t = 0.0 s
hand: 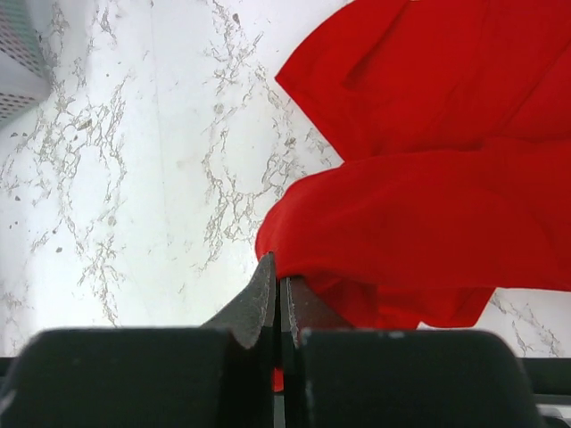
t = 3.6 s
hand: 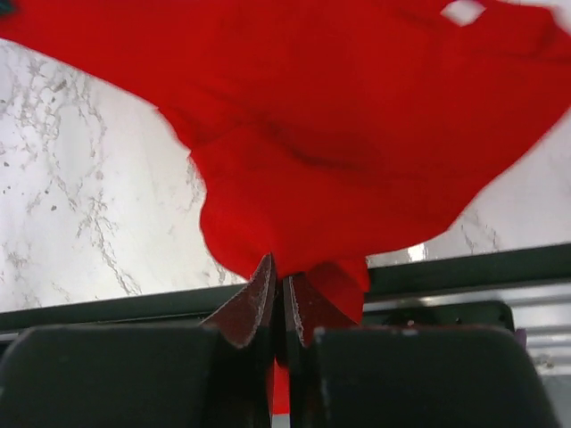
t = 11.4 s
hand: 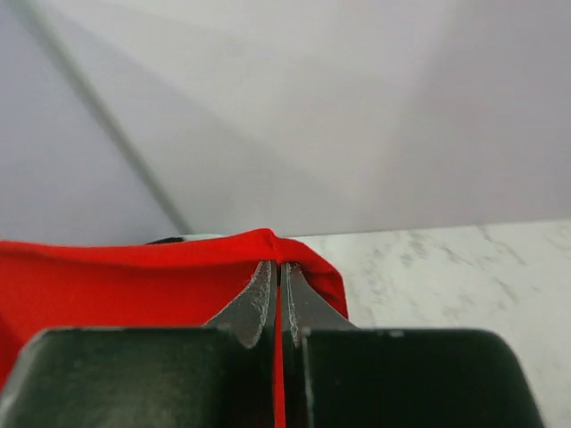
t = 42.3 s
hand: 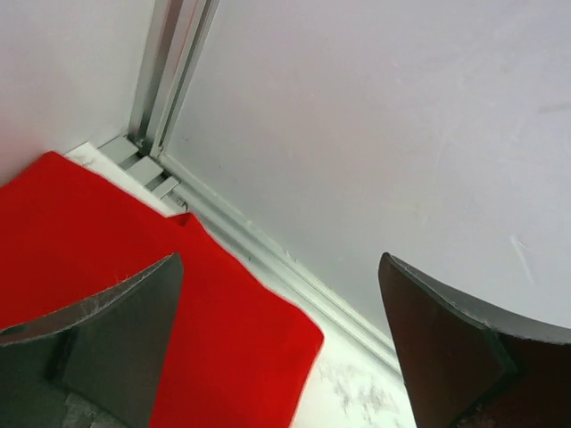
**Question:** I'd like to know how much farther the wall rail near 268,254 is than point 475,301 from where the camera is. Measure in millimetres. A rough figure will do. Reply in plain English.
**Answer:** Just about 238 mm.

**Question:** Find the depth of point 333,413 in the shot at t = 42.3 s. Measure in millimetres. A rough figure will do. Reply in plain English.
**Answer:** Maybe 268 mm.

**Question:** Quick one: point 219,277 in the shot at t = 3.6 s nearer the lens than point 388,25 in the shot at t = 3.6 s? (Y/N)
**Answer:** N.

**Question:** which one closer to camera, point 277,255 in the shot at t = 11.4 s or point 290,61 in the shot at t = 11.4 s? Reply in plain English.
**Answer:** Point 277,255 in the shot at t = 11.4 s is nearer.

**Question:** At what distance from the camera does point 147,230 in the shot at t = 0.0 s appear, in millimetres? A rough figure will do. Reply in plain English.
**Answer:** I'd estimate 419 mm.

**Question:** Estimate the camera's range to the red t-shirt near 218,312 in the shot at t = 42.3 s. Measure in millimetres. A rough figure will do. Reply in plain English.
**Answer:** Maybe 258 mm.

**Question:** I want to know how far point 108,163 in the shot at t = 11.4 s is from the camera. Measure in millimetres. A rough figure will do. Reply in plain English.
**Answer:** Maybe 1041 mm.

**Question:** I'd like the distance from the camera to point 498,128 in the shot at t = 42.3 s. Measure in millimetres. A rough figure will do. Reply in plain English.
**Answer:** Roughly 209 mm.

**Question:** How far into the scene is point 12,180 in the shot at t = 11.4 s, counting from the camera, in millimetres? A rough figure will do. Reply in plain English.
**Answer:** About 825 mm.

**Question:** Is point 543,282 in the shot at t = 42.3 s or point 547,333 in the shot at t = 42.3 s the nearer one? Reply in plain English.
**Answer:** Point 547,333 in the shot at t = 42.3 s is closer to the camera.

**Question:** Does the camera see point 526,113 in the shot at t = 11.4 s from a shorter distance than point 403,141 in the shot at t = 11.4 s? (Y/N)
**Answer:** Y.

